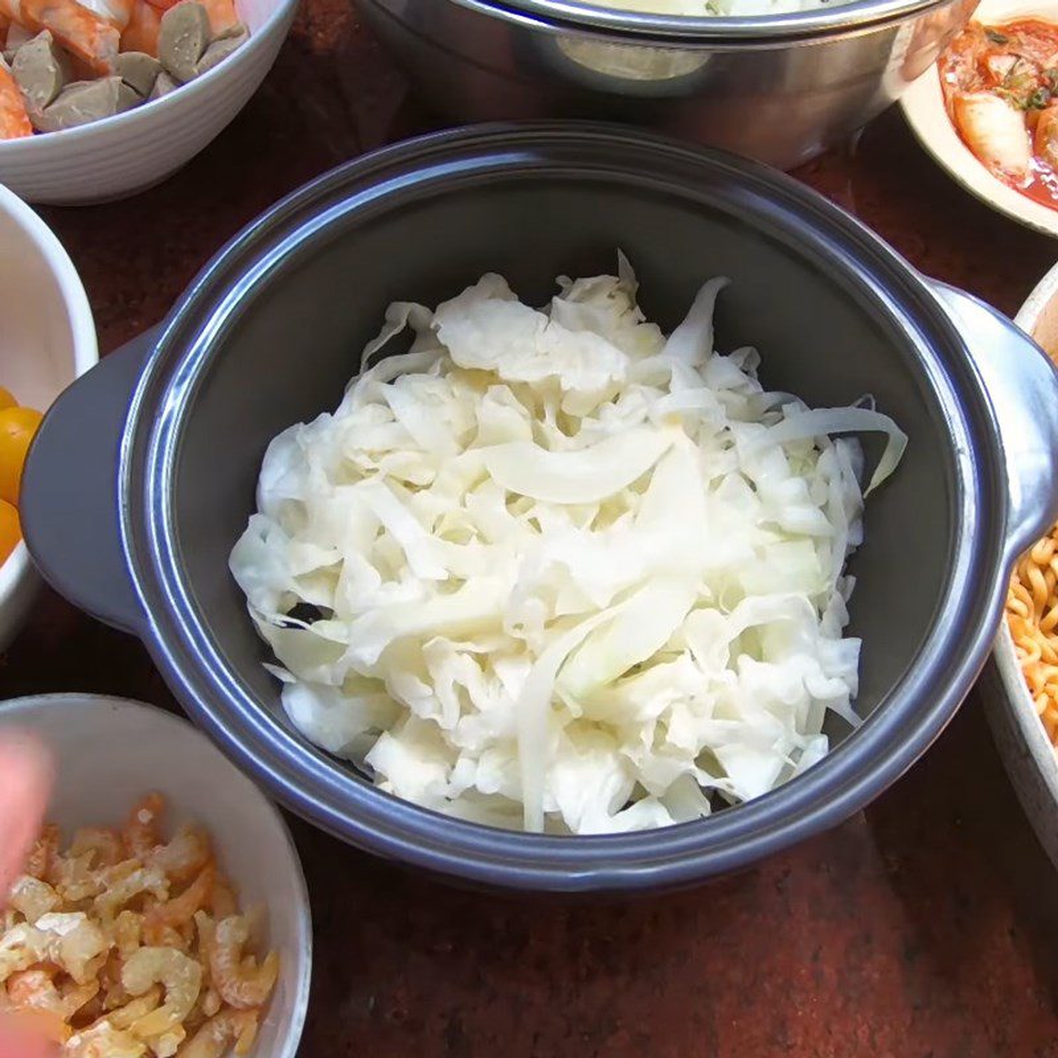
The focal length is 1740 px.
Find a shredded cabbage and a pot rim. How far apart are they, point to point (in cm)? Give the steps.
Shredded cabbage: pixel (564, 564), depth: about 41.8 cm
Pot rim: pixel (523, 849), depth: about 35.6 cm
Difference across the image: about 5.8 cm
Depth difference = 41.8 - 35.6 = 6.2 cm
Straight-line distance = sqrt(difference across the image^2 + depth difference^2) = sqrt(5.8^2 + 6.2^2) = 8.5 cm
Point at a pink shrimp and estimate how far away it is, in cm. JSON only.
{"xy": [237, 968], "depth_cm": 41.6}
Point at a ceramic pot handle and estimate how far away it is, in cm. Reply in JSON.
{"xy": [85, 488], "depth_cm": 39.0}
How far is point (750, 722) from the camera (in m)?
0.41
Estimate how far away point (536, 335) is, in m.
0.46
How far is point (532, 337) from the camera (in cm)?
46.0
